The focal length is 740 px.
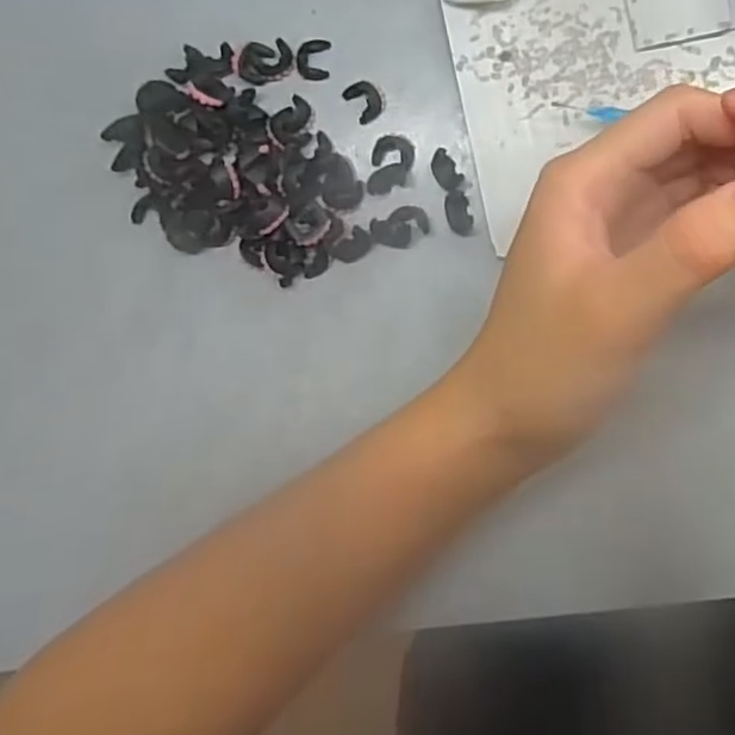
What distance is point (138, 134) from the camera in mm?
299

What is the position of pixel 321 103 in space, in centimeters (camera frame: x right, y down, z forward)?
(-1.9, -10.4, 28.2)

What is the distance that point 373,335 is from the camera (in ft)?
0.944

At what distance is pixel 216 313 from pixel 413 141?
0.102 metres

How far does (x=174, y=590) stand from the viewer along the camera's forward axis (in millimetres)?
260

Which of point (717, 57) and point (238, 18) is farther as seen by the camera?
point (238, 18)

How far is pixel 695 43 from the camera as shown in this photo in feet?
0.782

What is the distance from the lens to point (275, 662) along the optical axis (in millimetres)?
266

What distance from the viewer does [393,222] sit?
0.276 meters

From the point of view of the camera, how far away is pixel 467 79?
10.37 inches

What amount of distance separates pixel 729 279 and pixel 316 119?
169 mm

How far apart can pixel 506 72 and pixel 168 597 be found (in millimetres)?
205

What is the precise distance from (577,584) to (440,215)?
13.8 cm

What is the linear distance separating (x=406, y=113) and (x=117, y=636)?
0.191 m

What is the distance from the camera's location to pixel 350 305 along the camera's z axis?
0.289m

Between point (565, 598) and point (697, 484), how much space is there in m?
0.061

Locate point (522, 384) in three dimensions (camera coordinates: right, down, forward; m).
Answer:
(0.042, 0.003, 0.200)

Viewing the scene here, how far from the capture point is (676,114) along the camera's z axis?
0.183 m

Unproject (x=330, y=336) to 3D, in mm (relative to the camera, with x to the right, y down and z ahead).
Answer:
(-12, -15, 294)
